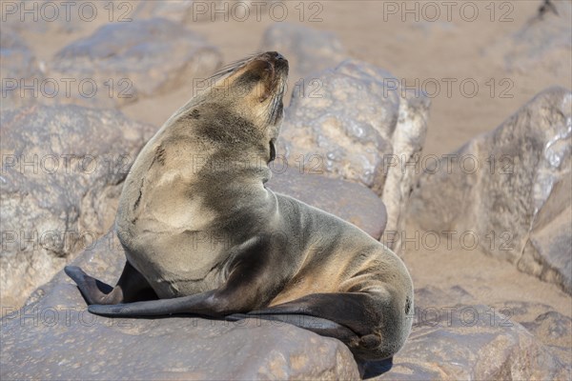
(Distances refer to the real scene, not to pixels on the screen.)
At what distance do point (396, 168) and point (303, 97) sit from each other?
36.7 inches

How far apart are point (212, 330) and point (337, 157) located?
6.17 metres

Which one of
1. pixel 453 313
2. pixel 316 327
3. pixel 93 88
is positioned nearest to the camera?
pixel 316 327

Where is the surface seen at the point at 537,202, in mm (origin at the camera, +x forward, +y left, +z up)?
(15281, -1999, -95)

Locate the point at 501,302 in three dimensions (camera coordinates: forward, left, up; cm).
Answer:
(1401, -158, -82)

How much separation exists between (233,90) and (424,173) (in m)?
8.24

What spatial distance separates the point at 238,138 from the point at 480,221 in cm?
730

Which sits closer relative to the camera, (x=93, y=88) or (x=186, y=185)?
(x=186, y=185)

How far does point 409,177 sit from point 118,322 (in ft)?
23.1

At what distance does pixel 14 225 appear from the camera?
1299 centimetres

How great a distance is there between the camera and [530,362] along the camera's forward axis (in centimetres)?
1034

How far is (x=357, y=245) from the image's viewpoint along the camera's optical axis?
9789mm

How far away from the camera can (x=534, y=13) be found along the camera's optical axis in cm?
2644

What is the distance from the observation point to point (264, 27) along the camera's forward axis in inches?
1065

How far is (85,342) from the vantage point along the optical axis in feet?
28.4

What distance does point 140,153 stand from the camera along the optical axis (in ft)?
30.3

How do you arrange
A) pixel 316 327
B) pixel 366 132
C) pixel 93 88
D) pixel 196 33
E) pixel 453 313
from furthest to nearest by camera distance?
pixel 196 33 → pixel 93 88 → pixel 366 132 → pixel 453 313 → pixel 316 327

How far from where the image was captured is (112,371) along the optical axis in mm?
8070

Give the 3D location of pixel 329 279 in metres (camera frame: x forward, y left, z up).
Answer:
(9.49, -0.21, -0.44)

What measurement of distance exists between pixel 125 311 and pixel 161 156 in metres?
0.76

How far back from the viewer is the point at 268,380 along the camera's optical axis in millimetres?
7746

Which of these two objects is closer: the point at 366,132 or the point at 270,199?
the point at 270,199
